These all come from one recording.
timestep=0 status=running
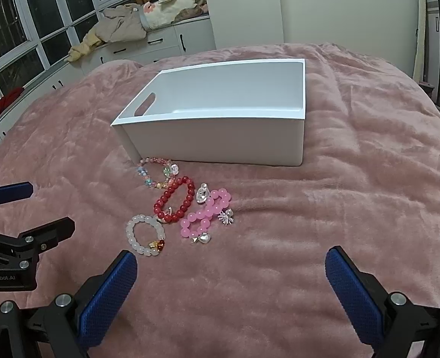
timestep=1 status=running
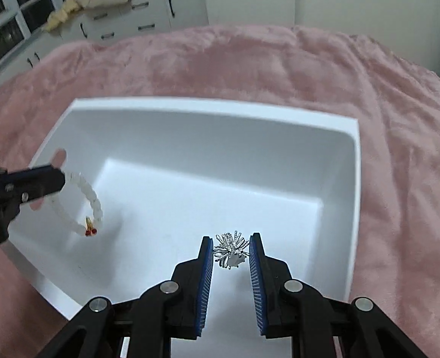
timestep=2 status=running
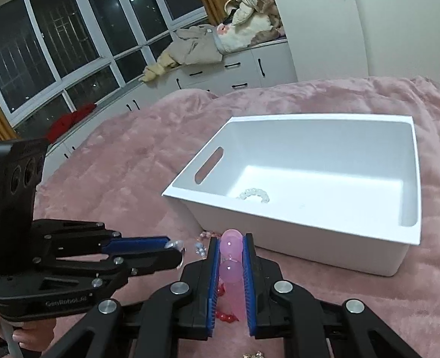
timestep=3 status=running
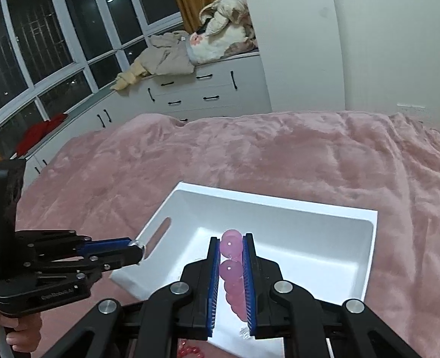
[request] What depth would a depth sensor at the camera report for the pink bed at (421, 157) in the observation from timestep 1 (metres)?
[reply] Roughly 0.198 metres.
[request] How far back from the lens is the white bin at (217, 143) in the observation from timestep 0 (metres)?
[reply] Roughly 0.326 metres.
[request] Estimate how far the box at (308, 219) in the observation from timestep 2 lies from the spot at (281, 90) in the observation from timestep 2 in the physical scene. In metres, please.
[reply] Roughly 0.530 metres.
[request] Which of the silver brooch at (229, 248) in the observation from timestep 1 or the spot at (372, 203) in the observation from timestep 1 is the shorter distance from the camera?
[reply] The silver brooch at (229, 248) in the observation from timestep 1.
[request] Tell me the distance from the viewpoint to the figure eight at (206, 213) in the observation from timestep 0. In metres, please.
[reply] Roughly 0.294 metres.
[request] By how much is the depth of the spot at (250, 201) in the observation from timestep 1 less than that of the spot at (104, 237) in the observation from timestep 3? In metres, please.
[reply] 0.203 metres.
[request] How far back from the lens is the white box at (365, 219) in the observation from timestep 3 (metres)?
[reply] Roughly 0.210 metres.
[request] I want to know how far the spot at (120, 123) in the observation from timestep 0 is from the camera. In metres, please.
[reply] Roughly 0.334 metres.
